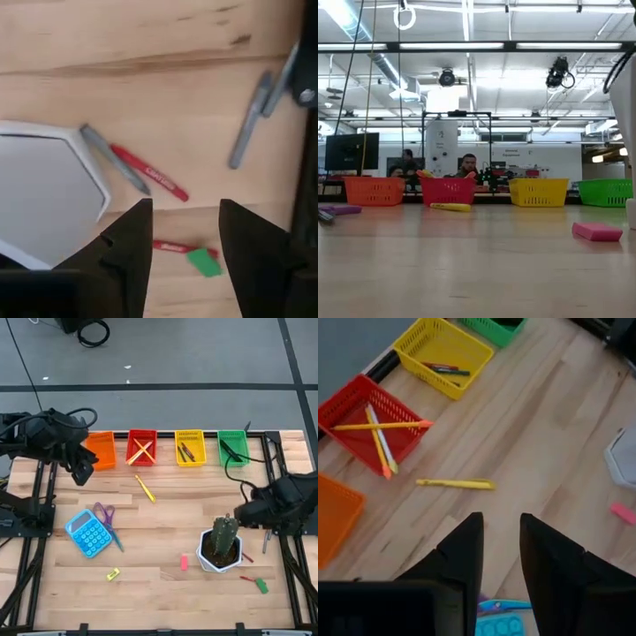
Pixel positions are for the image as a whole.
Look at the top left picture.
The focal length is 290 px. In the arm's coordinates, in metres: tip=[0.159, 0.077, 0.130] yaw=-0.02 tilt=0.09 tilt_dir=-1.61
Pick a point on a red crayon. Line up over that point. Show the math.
Red crayon: pixel (150, 171)
Spot straight below the gripper: (174, 107)
Gap right in the picture ~ -0.020 m
Gap up in the picture ~ -0.057 m
Picture right, in the arm's axes = (cos(yaw), sin(yaw)) = (cos(-0.02), sin(-0.02)) = (1.000, -0.020)
Picture up, in the arm's axes = (-sin(yaw), cos(yaw)) = (0.020, 1.000)
Move = gap right * picture right + gap up * picture up = -0.020 * (1.000, -0.020) + (-0.057) * (0.020, 1.000) = (-0.021, -0.057) m
Target = tip + move = (0.159, 0.077) + (-0.021, -0.057) = (0.138, 0.020) m
Length of the move = sqrt((-0.021)**2 + (-0.057)**2) = 0.061 m
Lined up before moving (within 0.02 m)? 0.061 >= 0.02, so no
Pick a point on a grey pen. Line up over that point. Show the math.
Grey pen: pixel (113, 159)
Spot straight below the gripper: (174, 107)
Gap right in the picture ~ -0.052 m
Gap up in the picture ~ -0.045 m
Picture right, in the arm's axes = (cos(yaw), sin(yaw)) = (cos(-0.02), sin(-0.02)) = (1.000, -0.020)
Picture up, in the arm's axes = (-sin(yaw), cos(yaw)) = (0.020, 1.000)
Move = gap right * picture right + gap up * picture up = -0.052 * (1.000, -0.020) + (-0.045) * (0.020, 1.000) = (-0.053, -0.044) m
Target = tip + move = (0.159, 0.077) + (-0.053, -0.044) = (0.106, 0.033) m
Length of the move = sqrt((-0.053)**2 + (-0.044)**2) = 0.069 m
Lined up before moving (within 0.02 m)? 0.069 >= 0.02, so no
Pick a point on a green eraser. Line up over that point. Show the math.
Green eraser: pixel (201, 261)
Spot straight below the gripper: (174, 107)
Gap right in the picture ~ 0.032 m
Gap up in the picture ~ -0.160 m
Picture right, in the arm's axes = (cos(yaw), sin(yaw)) = (cos(-0.02), sin(-0.02)) = (1.000, -0.020)
Picture up, in the arm's axes = (-sin(yaw), cos(yaw)) = (0.020, 1.000)
Move = gap right * picture right + gap up * picture up = 0.032 * (1.000, -0.020) + (-0.160) * (0.020, 1.000) = (0.029, -0.161) m
Target = tip + move = (0.159, 0.077) + (0.029, -0.161) = (0.188, -0.084) m
Length of the move = sqrt(0.029**2 + (-0.161)**2) = 0.164 m
Lined up before moving (within 0.02 m)? 0.164 >= 0.02, so no
